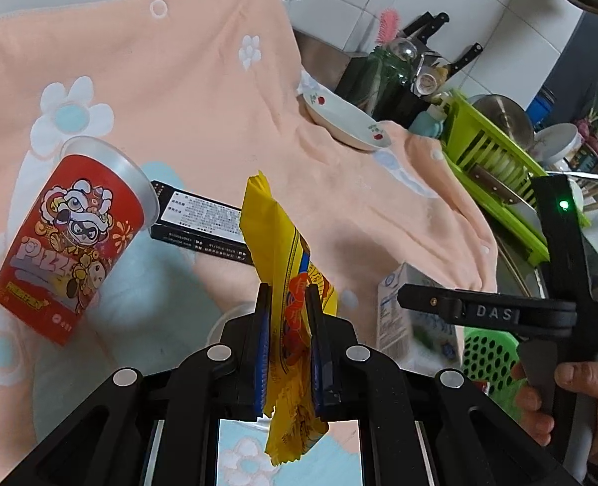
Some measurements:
point (139, 116) observed depth: 11.5 inches
more distant of the yellow wrapper at (286, 253) / point (104, 306): point (104, 306)
point (414, 54) farther than point (120, 184) by: 15.3 inches
